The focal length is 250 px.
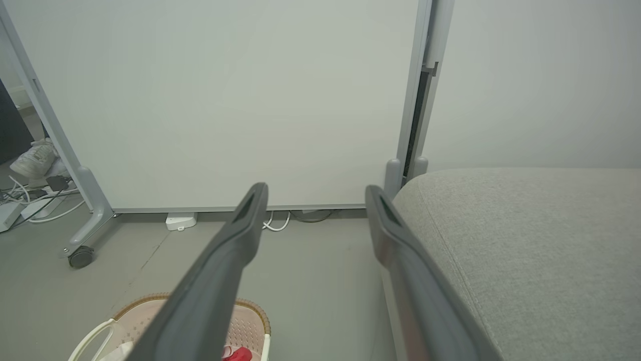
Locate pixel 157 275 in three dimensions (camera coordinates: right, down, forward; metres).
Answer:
(-0.450, 0.269, 0.672)

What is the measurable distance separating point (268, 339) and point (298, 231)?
0.438m

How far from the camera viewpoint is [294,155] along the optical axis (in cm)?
70.5

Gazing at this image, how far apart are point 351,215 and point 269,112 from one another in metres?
0.457

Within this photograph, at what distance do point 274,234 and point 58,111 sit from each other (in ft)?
2.277

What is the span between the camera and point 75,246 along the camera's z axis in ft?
2.244

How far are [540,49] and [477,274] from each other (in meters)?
0.618

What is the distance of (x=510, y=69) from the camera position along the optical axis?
58.2 cm

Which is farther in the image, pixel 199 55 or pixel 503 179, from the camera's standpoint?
pixel 199 55

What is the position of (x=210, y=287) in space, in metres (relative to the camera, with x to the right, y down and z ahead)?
(-0.029, 0.029, 0.064)

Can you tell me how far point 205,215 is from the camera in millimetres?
894

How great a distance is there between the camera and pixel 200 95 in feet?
2.019

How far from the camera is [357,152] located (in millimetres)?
700

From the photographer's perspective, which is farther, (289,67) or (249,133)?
(249,133)

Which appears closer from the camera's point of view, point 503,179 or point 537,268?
point 537,268

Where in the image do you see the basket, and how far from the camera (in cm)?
(251, 321), 44.0 cm

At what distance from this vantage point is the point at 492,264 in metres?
0.261

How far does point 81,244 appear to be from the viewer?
2.296 feet
